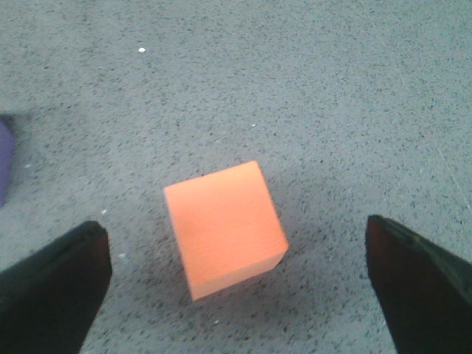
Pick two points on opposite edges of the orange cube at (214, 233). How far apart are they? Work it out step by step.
True span ≈ 5.9 cm
Edges: (177, 244), (276, 215)
Apparent span = √((276 − 177)² + (244 − 215)²) = 103 px
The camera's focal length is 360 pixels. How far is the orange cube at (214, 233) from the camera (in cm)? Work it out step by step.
Distance = focal length × true span ÷ apparent span = 360 × 5.9 ÷ 103 = 20.6 cm
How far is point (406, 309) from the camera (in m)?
0.088
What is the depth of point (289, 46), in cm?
35.8
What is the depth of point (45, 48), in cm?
32.8
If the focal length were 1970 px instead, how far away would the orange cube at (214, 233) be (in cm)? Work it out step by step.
Distance = focal length × true span ÷ apparent span = 1970 × 5.9 ÷ 103 = 112.8 cm
